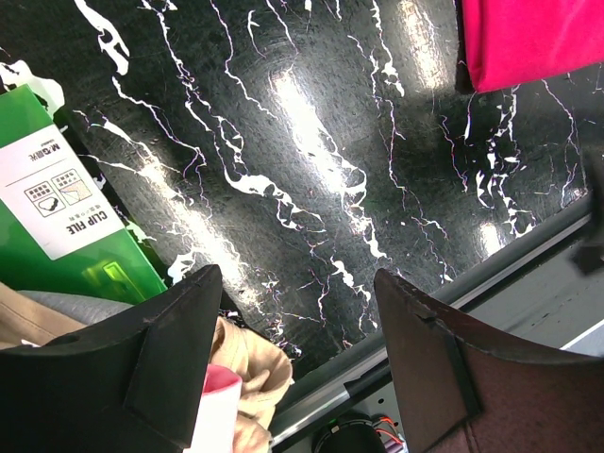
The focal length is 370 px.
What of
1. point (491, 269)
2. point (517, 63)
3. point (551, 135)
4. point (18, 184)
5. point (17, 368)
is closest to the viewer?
point (17, 368)

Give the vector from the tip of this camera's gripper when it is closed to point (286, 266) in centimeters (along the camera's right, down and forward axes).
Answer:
(-1.1, 1.0, 14.2)

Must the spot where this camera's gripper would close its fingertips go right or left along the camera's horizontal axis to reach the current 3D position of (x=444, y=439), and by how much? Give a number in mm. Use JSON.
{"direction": "right", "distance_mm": 33}

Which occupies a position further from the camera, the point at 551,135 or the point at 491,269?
the point at 491,269

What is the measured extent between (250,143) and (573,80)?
10.82 inches

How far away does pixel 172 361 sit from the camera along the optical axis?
0.309 feet

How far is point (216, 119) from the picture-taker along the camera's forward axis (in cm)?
24.3

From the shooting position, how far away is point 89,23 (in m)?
0.21

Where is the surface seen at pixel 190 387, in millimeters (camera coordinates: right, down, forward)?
(-34, 47, 109)

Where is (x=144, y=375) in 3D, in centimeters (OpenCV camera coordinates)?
(-3.4, 3.1, 7.8)

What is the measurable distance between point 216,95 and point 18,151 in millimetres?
119

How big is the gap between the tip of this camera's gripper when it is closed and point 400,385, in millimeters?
56

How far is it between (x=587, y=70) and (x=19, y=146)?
0.42 metres

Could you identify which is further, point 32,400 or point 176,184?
point 176,184

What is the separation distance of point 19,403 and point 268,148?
225 millimetres

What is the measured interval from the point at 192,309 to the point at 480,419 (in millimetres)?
80

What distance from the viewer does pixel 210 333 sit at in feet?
0.44

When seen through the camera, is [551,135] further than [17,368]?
Yes

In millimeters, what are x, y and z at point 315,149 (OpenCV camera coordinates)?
(9, -58, 267)

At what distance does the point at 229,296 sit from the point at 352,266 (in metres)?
0.10

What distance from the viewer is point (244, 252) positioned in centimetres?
27.8

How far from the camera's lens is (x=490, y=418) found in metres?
0.06

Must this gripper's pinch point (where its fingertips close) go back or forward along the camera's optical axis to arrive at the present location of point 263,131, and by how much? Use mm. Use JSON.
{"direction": "forward", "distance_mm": 104}

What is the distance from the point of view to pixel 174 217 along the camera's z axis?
0.26m

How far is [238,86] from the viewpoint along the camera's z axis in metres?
0.24

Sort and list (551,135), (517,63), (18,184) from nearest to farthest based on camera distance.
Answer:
(18,184) → (517,63) → (551,135)

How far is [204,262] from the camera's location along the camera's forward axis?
0.895 feet
